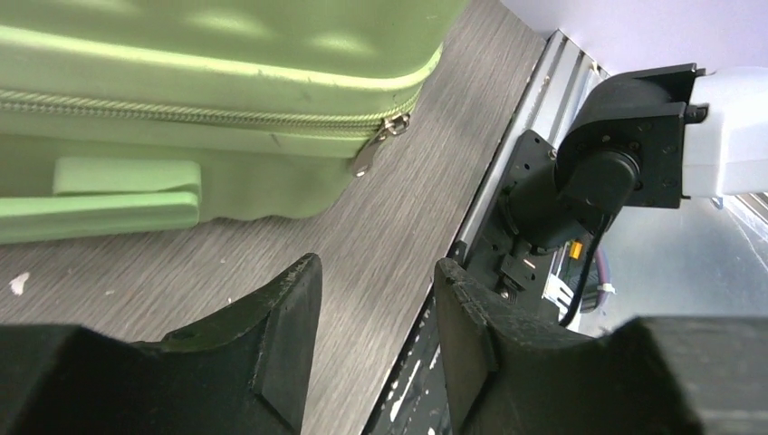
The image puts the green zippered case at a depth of 10.8cm.
